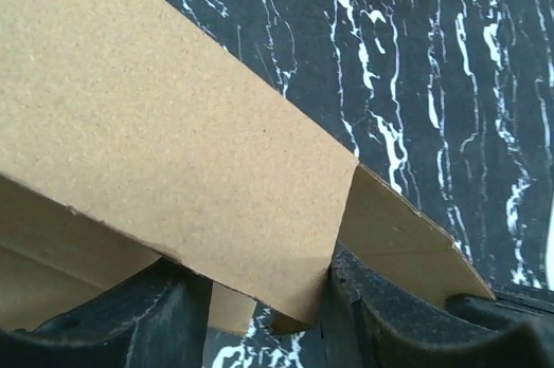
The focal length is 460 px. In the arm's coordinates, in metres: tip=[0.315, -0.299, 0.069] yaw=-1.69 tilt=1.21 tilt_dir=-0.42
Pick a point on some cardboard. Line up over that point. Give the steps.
Cardboard: pixel (7, 46)
Spot straight below the gripper: (183, 253)
Offset right in the picture ≈ -0.083 m
Offset up in the picture ≈ 0.023 m
Picture right, in the arm's axes = (cos(yaw), sin(yaw)) = (cos(-1.69), sin(-1.69)) = (-0.119, -0.993)
Picture up, in the arm's axes = (-sin(yaw), cos(yaw)) = (0.993, -0.119)
Move = offset right · picture right + offset up · picture up = -0.083 · (-0.119, -0.993) + 0.023 · (0.993, -0.119) = (0.033, 0.080) m
Goal = tip + move = (0.315, -0.299) + (0.033, 0.080) = (0.348, -0.219) m
Length of the move = √(0.033² + 0.080²) = 0.087 m
Lined up to begin with (within 0.02 m)? 0.087 ≥ 0.02, so no
